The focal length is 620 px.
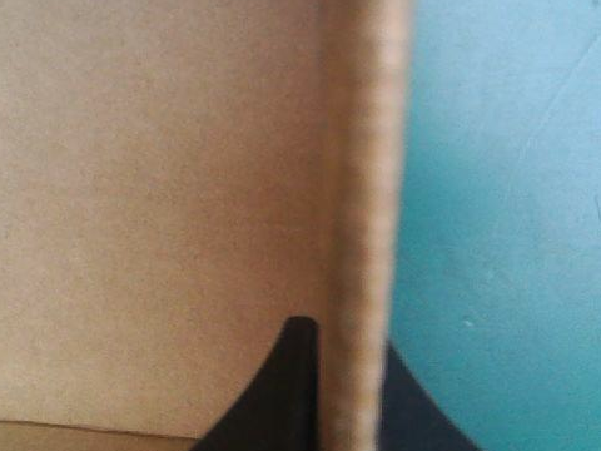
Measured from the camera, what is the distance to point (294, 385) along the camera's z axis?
9.2 centimetres

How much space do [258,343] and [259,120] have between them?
0.063 m

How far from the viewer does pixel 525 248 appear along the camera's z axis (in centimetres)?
17.3

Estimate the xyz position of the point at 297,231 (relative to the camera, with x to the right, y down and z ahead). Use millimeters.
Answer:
(-1, 2, 167)

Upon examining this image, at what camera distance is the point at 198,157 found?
167 mm

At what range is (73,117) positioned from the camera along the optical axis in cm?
17.3

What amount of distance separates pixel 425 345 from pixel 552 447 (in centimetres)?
5.1

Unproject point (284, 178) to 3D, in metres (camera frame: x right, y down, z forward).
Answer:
(-0.004, -0.012, 0.164)

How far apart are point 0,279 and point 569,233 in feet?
0.538

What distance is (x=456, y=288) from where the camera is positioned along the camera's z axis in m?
0.178

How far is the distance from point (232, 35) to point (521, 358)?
0.123 meters

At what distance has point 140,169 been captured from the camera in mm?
172

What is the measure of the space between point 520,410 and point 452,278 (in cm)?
4.7

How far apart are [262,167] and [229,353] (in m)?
0.055

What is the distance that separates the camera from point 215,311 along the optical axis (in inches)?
6.95

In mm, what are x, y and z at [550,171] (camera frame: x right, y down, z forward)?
(68, -15, 166)

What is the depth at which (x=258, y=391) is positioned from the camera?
9.1cm

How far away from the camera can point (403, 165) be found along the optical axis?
0.555ft
